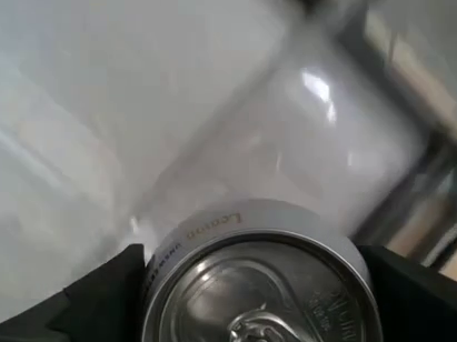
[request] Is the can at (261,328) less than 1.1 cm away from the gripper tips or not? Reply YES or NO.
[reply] NO
